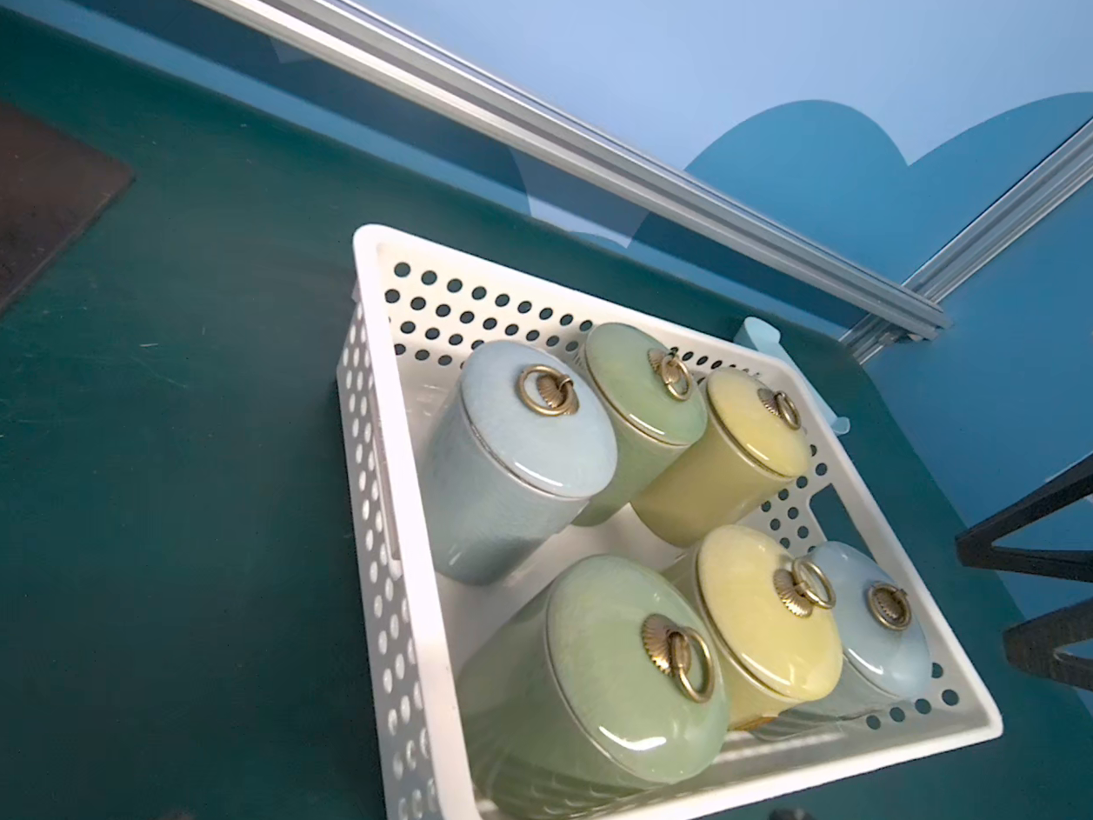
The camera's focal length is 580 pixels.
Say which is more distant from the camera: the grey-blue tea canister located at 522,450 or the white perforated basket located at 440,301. white perforated basket
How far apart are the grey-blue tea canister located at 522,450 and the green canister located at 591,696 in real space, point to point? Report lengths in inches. 3.5
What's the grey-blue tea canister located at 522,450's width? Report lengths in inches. 2.7
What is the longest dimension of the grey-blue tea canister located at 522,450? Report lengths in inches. 4.2
